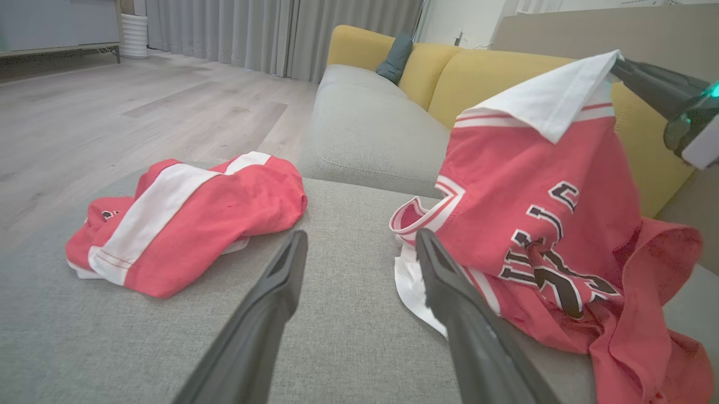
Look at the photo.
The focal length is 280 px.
* **depth reading for the surface at x=313, y=22:** 3.1m.
* **viewer distance to the surface at x=58, y=101:** 1.3m.
* **the surface at x=369, y=34 camera depth:** 2.5m.
* **depth to the surface at x=416, y=52:** 2.0m.
* **distance camera to the surface at x=108, y=58:** 2.3m.
